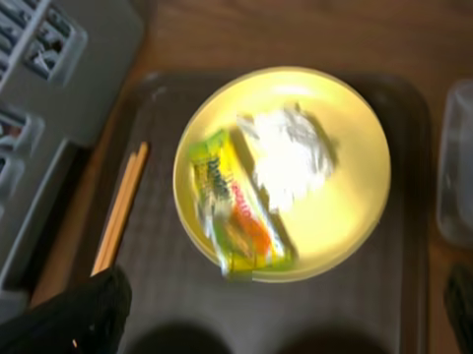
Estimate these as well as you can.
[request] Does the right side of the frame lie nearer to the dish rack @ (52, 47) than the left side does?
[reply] No
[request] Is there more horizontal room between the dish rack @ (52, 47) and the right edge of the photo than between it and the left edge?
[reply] Yes
